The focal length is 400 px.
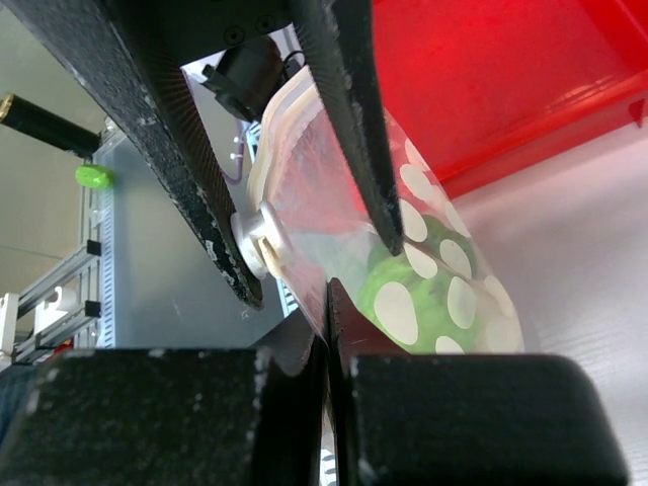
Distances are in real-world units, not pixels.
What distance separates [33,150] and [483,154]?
1.60 metres

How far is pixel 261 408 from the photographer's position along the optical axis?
3.5cm

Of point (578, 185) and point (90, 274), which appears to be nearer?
point (578, 185)

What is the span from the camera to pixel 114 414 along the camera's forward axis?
0.103ft

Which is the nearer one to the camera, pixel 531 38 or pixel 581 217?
pixel 581 217

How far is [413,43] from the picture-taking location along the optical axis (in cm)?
47.6

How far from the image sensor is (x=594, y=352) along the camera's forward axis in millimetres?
298

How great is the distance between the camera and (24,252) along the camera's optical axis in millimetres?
1375

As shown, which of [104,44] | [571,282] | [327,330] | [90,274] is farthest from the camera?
[90,274]

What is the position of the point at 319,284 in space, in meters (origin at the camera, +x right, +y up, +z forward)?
(-0.003, -0.013, 0.133)

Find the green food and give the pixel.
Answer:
[414, 276]

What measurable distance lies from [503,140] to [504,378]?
0.32m

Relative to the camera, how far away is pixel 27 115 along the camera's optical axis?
74.0 centimetres

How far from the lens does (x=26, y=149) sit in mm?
1373

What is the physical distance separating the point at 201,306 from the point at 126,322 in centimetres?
17.6

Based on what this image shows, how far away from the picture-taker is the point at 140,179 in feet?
2.38

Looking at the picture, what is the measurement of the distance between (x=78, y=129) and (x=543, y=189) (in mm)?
881

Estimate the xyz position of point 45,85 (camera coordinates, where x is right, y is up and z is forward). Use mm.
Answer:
(-676, 381, 932)
